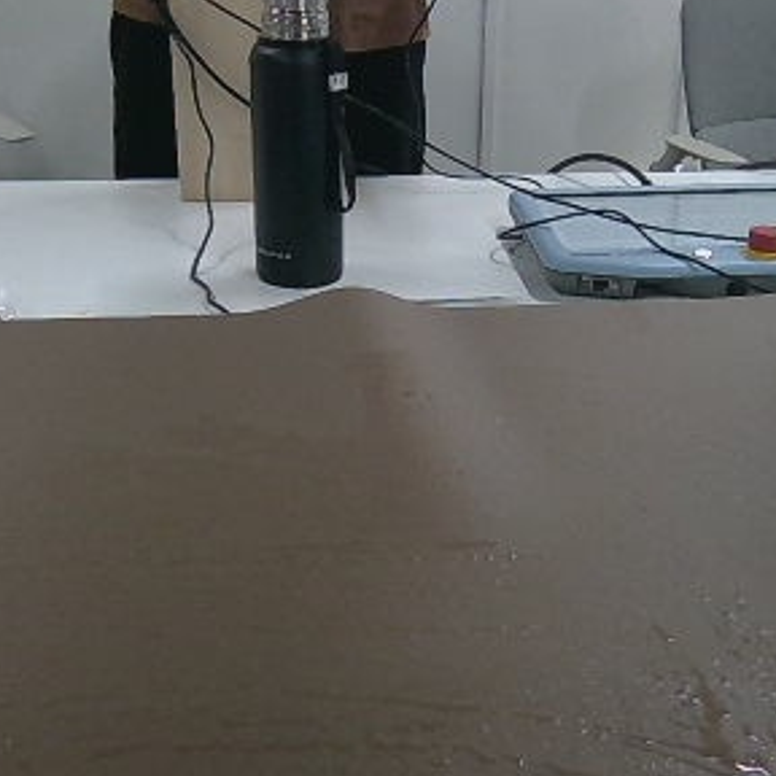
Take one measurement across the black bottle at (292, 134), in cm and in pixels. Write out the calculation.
True size ≈ 6.4 cm
Opposite edges: (254, 134), (338, 134)
Size in the image = 338 - 254 = 84 px
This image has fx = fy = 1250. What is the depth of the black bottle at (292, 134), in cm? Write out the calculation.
Depth = focal length * true size / size in the image = 1250 * 6.4 / 84 = 95.2 cm
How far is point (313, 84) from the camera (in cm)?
92.9
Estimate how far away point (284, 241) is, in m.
0.98
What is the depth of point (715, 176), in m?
1.32
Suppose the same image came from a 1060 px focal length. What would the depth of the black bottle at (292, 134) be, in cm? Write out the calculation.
Depth = focal length * true size / size in the image = 1060 * 6.4 / 84 = 80.8 cm
